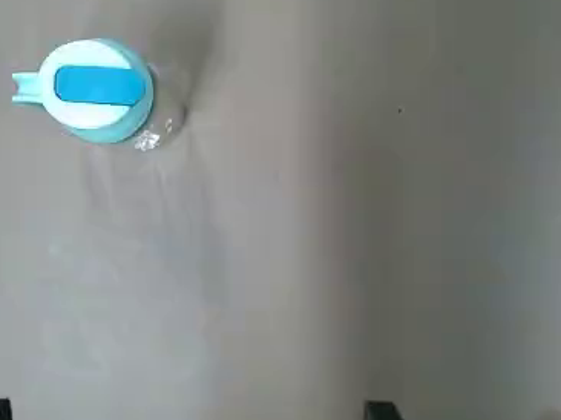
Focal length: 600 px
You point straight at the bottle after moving 2.8 inches left and 4.1 inches up.
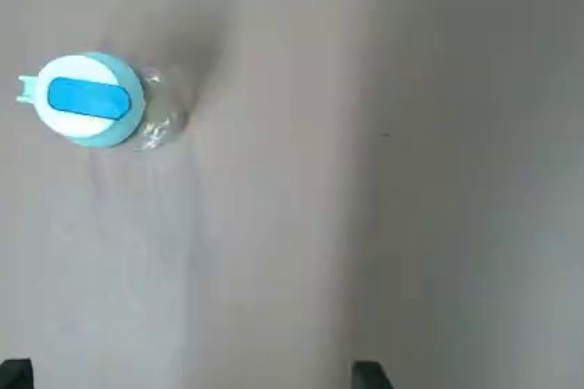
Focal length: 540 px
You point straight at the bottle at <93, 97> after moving 3.1 inches left and 3.5 inches up.
